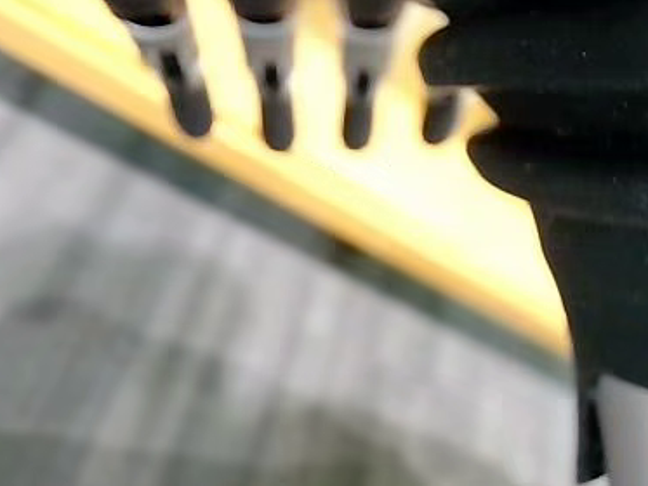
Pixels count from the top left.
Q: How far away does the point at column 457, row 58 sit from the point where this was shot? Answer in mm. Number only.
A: 70
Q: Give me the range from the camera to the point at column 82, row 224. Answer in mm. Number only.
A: 521
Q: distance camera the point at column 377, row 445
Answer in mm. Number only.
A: 615
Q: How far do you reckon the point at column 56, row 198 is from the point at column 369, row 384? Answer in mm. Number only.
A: 409
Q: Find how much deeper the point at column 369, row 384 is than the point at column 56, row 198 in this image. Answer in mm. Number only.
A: 118
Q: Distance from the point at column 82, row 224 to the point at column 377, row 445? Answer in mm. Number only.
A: 413
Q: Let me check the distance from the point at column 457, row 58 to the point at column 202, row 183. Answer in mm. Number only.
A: 559
